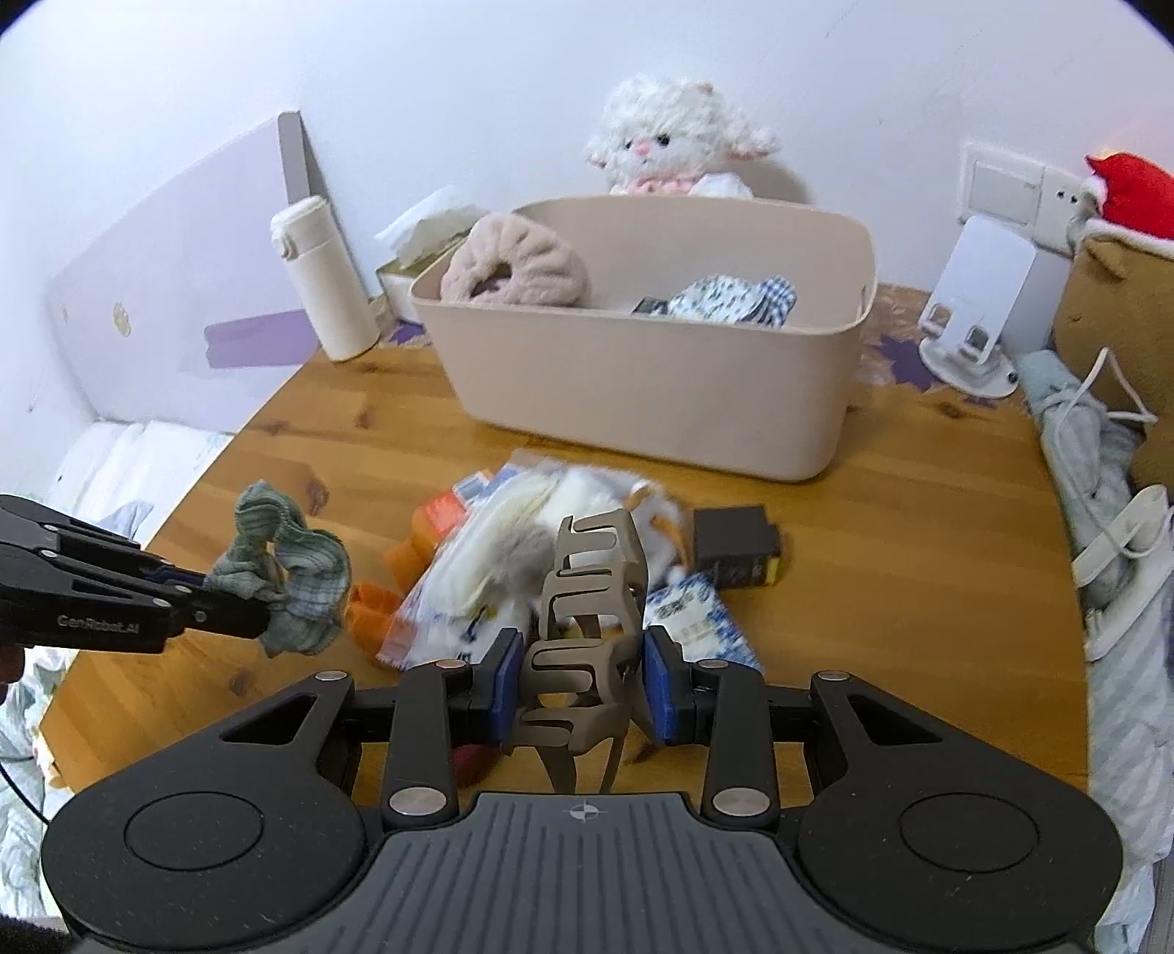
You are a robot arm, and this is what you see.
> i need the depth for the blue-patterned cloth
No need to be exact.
Around 317 millimetres.
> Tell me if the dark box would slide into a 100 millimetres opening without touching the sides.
Yes.
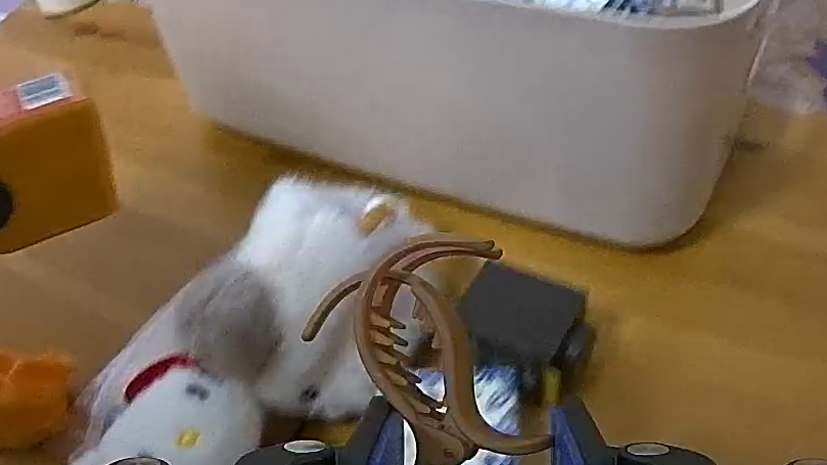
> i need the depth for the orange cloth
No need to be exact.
Around 238 millimetres.
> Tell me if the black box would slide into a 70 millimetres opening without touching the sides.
Yes.
